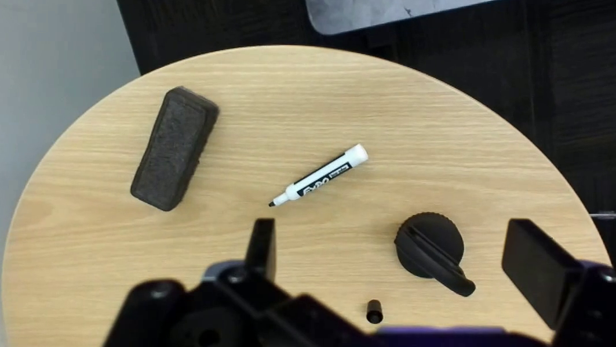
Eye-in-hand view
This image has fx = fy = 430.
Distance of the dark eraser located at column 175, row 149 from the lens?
Somewhere near 0.431 metres.
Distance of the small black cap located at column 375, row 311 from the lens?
Somewhere near 0.459 metres.
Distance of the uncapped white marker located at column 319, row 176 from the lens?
Somewhere near 0.431 metres.
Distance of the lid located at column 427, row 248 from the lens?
Somewhere near 0.408 metres.
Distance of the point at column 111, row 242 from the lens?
Somewhere near 0.503 metres.
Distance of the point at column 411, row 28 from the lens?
Somewhere near 1.079 metres.
